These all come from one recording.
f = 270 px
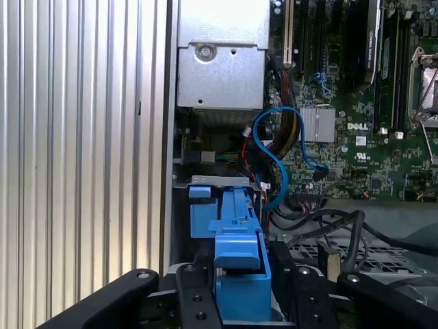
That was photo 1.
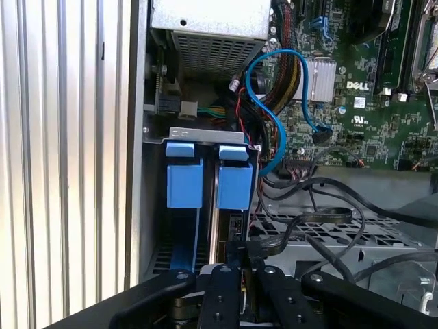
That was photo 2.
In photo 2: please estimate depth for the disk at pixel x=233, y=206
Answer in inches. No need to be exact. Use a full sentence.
The camera is separated from the disk at pixel x=233, y=206 by 7 inches.
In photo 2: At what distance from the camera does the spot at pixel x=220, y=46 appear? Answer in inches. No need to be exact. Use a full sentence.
Seen from the camera, the spot at pixel x=220, y=46 lies at a depth of 6 inches.
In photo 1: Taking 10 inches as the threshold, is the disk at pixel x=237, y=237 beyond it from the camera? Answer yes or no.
no
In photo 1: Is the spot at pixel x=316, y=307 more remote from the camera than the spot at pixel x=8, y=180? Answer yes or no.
no
